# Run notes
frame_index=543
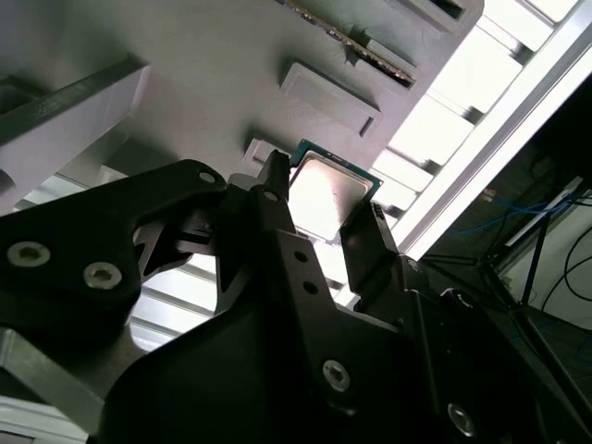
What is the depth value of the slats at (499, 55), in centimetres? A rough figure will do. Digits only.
20
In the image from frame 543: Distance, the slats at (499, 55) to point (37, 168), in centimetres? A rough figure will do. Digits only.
23
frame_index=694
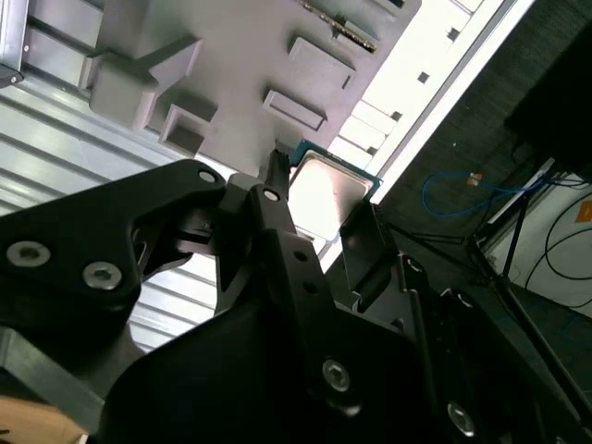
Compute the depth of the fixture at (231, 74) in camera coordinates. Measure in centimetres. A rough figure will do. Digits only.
31
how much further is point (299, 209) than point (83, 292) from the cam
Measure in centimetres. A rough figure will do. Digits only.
9
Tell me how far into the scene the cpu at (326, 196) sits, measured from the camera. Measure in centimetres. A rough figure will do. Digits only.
15
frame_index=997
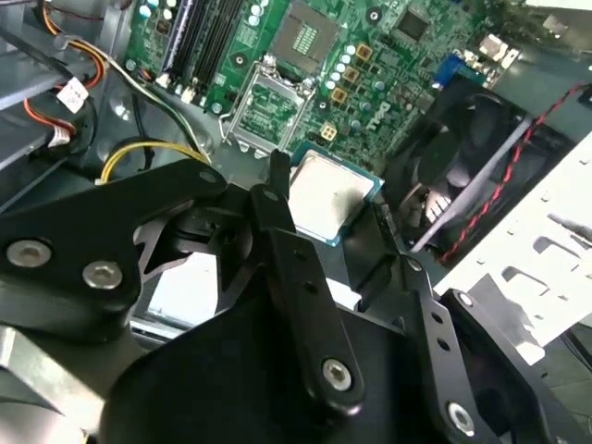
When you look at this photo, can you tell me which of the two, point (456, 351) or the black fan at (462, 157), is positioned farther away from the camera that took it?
black fan at (462, 157)
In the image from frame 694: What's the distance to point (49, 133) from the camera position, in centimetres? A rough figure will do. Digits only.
35
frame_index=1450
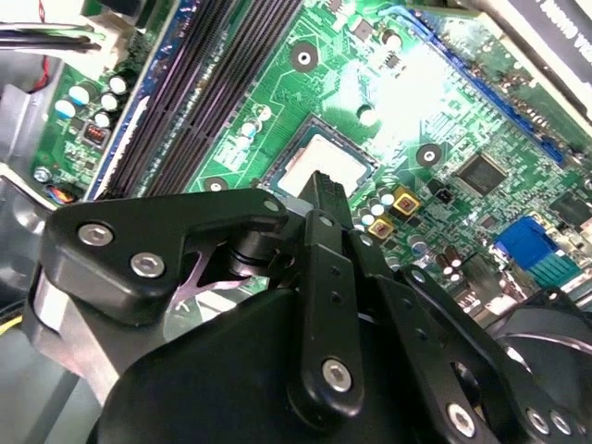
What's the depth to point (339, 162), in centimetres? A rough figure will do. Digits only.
17
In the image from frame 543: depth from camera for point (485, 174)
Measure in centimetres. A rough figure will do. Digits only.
24
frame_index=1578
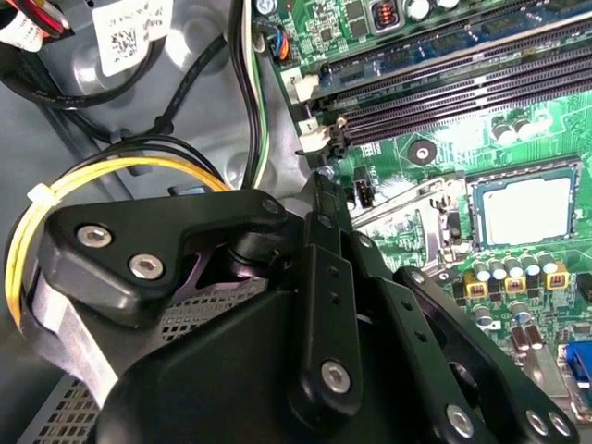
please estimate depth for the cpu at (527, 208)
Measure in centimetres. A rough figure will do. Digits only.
16
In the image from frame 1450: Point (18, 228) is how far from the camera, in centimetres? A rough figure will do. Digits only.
21
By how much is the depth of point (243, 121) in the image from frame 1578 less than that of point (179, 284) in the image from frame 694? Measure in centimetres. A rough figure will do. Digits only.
29
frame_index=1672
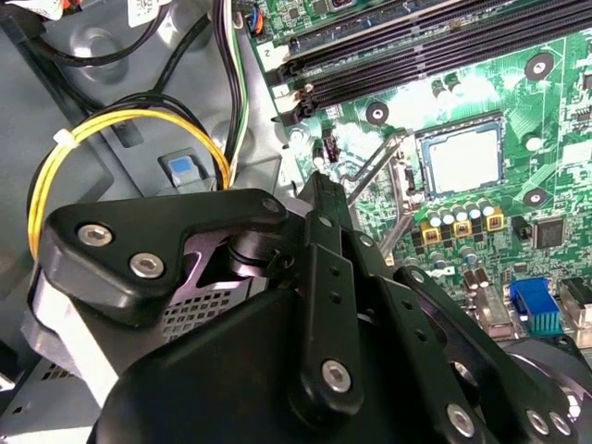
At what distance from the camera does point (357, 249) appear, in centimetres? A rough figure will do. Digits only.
12
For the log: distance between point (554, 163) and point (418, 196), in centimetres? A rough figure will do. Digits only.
7
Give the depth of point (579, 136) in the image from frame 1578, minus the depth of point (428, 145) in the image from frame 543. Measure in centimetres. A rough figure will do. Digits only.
-9
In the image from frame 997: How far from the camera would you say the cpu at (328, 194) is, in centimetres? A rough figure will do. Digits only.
15
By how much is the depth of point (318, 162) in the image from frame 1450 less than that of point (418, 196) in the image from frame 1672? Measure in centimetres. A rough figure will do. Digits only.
4
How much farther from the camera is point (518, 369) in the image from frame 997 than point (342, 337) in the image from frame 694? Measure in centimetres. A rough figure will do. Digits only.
2
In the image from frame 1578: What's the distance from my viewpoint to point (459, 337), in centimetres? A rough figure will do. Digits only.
10
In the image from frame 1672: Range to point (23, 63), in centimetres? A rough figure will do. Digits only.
18
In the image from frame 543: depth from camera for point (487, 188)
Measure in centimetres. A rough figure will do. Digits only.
122
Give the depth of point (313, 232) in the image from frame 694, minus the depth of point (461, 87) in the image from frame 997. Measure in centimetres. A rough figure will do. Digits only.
-8
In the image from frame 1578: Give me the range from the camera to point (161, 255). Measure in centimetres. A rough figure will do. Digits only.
8
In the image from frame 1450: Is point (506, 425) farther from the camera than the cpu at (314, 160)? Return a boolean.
false
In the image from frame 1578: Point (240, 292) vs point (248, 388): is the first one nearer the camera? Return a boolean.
false
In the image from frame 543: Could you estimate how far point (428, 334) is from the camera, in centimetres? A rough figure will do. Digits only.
8
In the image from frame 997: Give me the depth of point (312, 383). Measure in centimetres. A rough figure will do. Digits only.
6
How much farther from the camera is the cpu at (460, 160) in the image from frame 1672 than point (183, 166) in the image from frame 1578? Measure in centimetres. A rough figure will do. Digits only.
7
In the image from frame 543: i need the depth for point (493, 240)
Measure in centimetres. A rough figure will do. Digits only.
133
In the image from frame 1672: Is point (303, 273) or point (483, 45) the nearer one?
point (303, 273)
